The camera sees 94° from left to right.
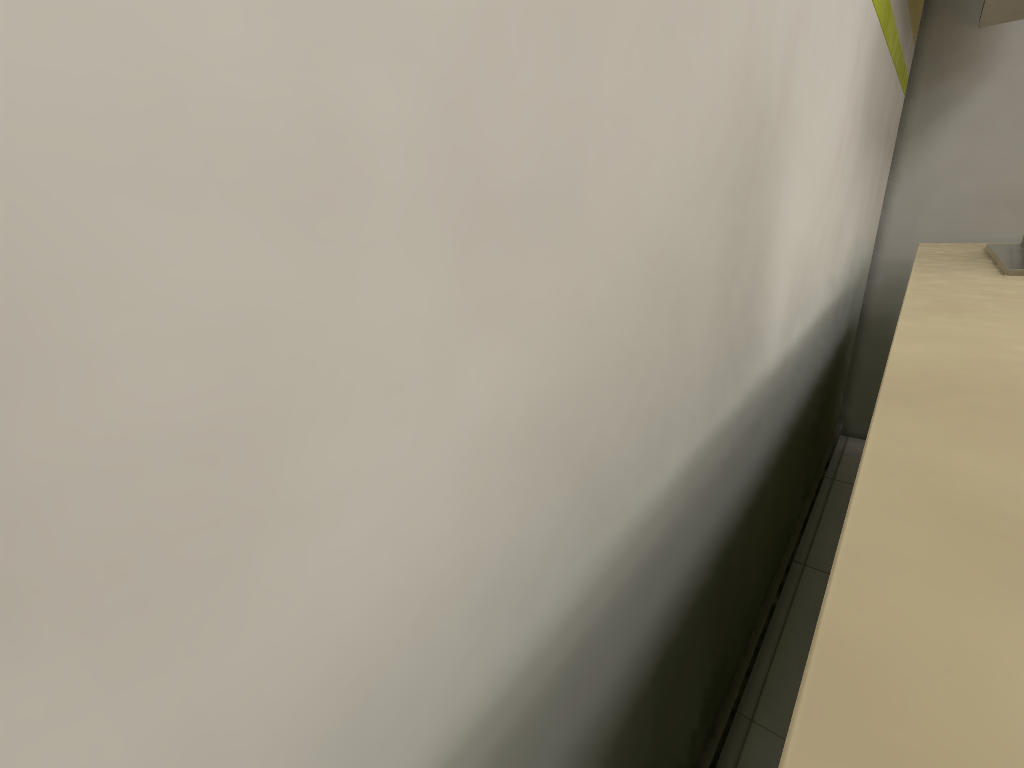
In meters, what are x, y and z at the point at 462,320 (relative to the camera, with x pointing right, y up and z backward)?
(-0.021, 0.027, -0.203)

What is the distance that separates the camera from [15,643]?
0.110m

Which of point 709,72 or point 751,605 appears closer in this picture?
point 709,72

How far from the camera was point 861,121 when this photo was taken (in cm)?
101.7

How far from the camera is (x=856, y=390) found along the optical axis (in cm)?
214.9

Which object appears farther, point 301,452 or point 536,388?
point 536,388

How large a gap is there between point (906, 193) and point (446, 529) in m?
2.397

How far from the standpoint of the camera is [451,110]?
0.586 ft

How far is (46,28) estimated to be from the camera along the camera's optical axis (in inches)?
3.80

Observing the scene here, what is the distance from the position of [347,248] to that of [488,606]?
199 mm

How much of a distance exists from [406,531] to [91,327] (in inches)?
5.08

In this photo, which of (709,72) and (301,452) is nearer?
(301,452)

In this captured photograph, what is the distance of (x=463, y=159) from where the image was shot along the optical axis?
18.7 cm

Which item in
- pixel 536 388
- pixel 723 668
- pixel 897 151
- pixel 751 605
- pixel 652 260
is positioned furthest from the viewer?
pixel 897 151

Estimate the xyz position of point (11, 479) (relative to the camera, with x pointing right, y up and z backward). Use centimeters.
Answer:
(-11.0, -2.1, -10.5)

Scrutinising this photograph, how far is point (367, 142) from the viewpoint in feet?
0.508

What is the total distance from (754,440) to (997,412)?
318 mm

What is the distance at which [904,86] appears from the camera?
1668 millimetres

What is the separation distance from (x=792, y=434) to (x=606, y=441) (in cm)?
94.5

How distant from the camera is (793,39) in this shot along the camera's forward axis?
0.510 meters

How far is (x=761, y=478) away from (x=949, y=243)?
1563mm

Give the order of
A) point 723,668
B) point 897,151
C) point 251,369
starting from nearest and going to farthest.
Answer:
point 251,369
point 723,668
point 897,151

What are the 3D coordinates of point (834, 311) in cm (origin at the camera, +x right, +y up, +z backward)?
(87.0, 19.6, -128.1)
